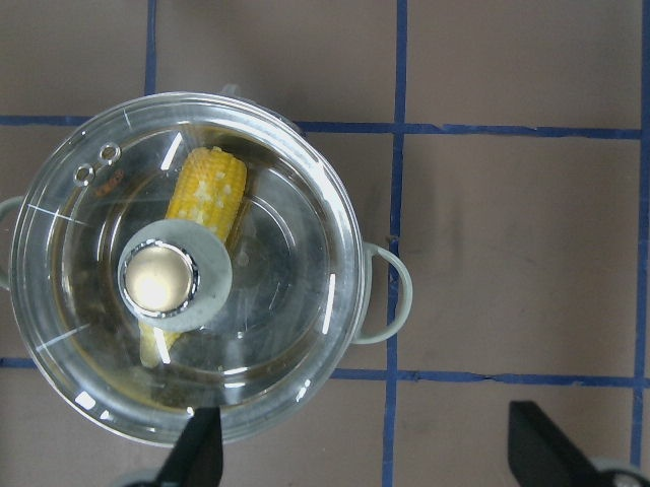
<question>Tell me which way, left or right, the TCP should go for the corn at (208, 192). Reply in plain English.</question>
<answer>Left!</answer>
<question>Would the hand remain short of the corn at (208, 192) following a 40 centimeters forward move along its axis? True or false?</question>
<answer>False.</answer>
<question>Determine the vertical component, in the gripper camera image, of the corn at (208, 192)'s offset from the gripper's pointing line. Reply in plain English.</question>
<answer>Approximately 7.7 centimeters up.</answer>
